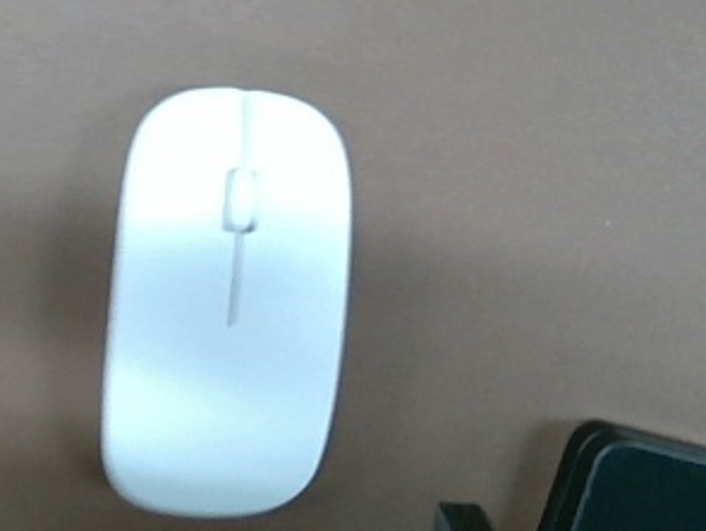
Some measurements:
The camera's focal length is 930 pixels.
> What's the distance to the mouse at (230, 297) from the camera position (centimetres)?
approximately 23.7 centimeters
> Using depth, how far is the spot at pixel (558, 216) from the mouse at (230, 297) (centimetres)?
approximately 9.9 centimeters
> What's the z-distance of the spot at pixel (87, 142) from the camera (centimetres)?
approximately 23.7 centimeters
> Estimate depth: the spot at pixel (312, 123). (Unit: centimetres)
approximately 24.1 centimeters
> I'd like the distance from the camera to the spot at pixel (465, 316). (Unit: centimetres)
approximately 27.4 centimeters
